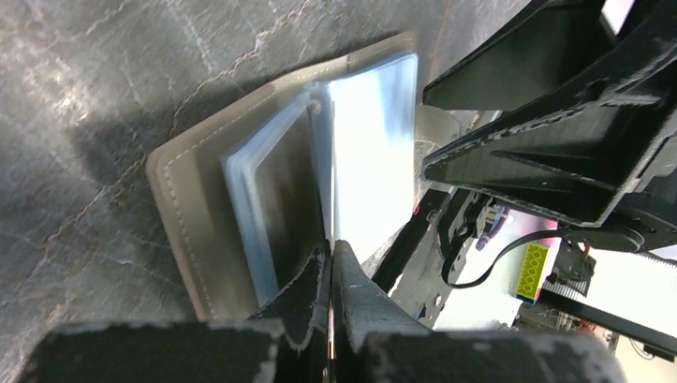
Which one is more in the foreground, the spot at (85, 128) or the spot at (610, 201)?
the spot at (85, 128)
how far is it the spot at (85, 128) to the spot at (230, 263)
Measure in millimetres. A rough figure will do.
65 mm
is the camera less than 62 mm away from the spot at (230, 263)
Yes or no?
no
